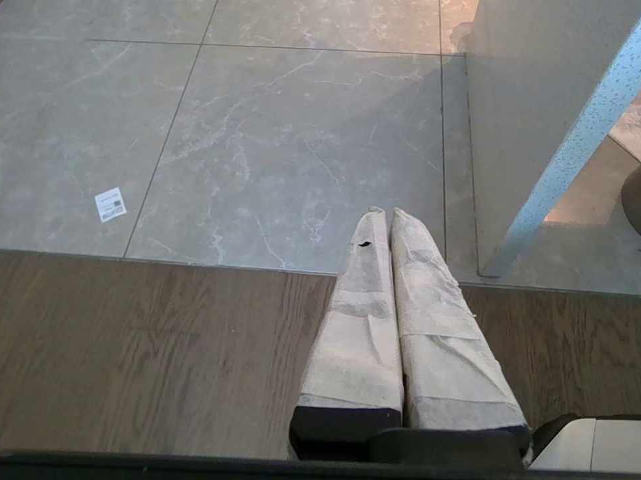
Tell me the distance from the viewpoint to the spot at x=51, y=373. Answer: 0.759 metres
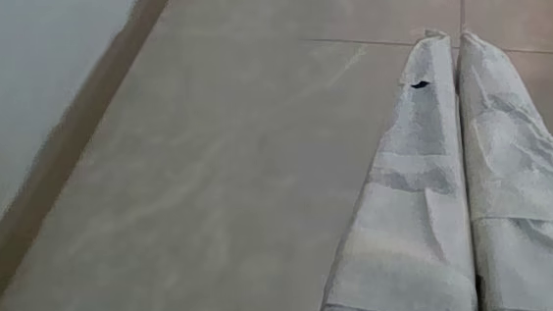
Tell me the distance from the viewpoint to the spot at x=303, y=85. Answer: 1.134 metres
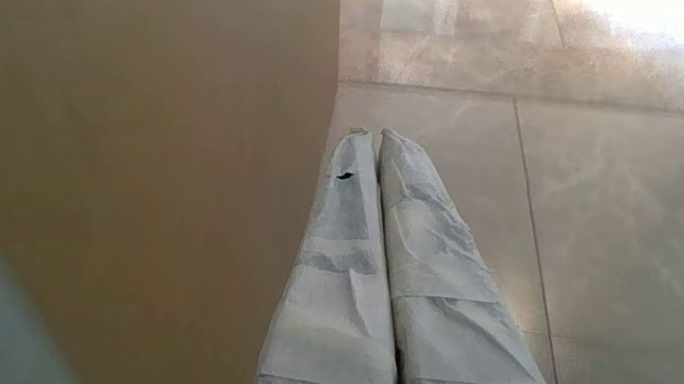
Tell me the distance from the viewpoint to the spot at x=51, y=68. Answer: 0.185 metres
